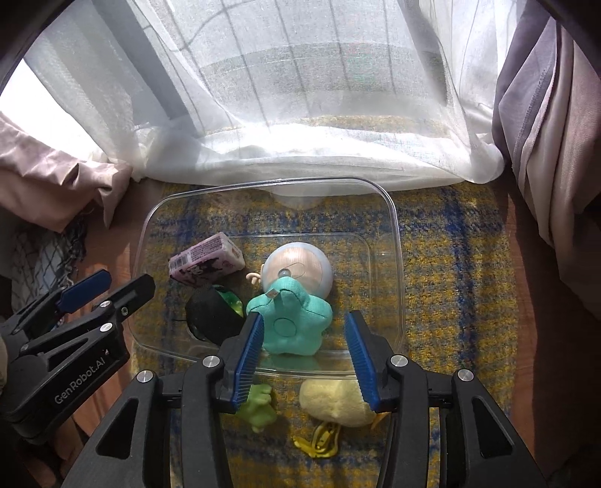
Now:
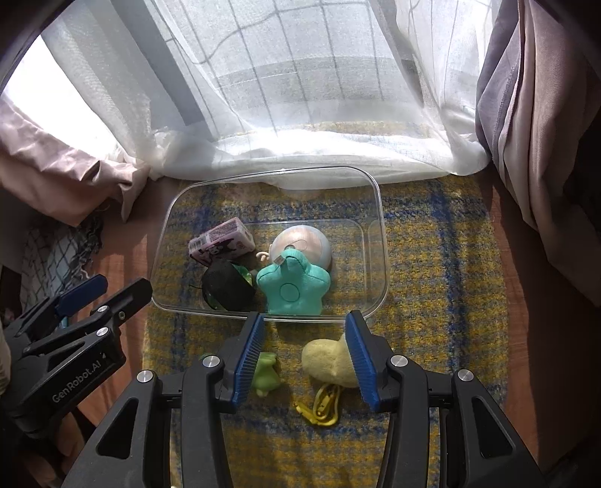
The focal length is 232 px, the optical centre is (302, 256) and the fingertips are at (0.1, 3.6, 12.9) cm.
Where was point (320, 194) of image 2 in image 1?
[320, 202]
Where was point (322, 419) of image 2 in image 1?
[321, 452]
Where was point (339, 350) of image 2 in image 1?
[341, 393]
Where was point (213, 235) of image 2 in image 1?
[195, 254]
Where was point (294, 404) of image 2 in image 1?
[292, 438]
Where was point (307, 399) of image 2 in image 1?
[306, 431]
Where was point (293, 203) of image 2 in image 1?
[288, 212]
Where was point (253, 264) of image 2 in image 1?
[243, 284]
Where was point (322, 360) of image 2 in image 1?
[322, 402]
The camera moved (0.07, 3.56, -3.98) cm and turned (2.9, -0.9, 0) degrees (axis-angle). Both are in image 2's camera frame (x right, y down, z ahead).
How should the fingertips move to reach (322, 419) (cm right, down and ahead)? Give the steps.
Same point in image 1: (321, 452)
Lens distortion: too large to triangulate
Estimated depth ≈ 20.8 cm
Right of the camera ≈ 2.2 cm
Down from the camera ≈ 18.0 cm
Offset = (right, down, depth) − fingertips = (2.2, 18.0, 20.8) − (0.1, 3.6, 12.9) = (2.1, 14.4, 7.9) cm
Between the fingers? no
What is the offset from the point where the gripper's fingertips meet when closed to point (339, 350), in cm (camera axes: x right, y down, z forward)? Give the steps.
Same point in image 1: (341, 393)
Lens distortion: too large to triangulate
Estimated depth ≈ 19.8 cm
Right of the camera ≈ 3.3 cm
Down from the camera ≈ 8.6 cm
Offset = (right, down, depth) − fingertips = (3.3, 8.6, 19.8) − (0.1, 3.6, 12.9) = (3.2, 5.0, 6.9) cm
Between the fingers? no
